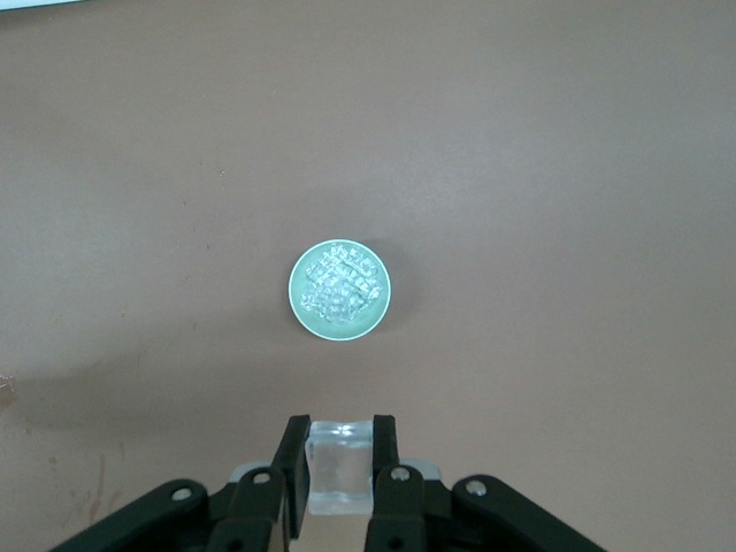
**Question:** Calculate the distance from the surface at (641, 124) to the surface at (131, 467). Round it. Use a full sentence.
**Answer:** The distance from the surface at (641, 124) to the surface at (131, 467) is 89 centimeters.

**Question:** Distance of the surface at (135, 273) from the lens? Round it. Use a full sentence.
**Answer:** The range from the camera to the surface at (135, 273) is 64 centimeters.

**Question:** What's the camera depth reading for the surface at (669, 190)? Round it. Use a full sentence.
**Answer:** The distance from the camera to the surface at (669, 190) is 62 centimeters.

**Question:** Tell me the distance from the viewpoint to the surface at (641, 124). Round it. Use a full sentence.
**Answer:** The photo places the surface at (641, 124) at a depth of 61 centimeters.

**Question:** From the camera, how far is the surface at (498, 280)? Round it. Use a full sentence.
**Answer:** In camera coordinates, the surface at (498, 280) has a depth of 63 centimeters.

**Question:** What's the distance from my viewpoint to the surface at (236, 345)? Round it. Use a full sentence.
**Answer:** The camera sees the surface at (236, 345) at a depth of 65 centimeters.

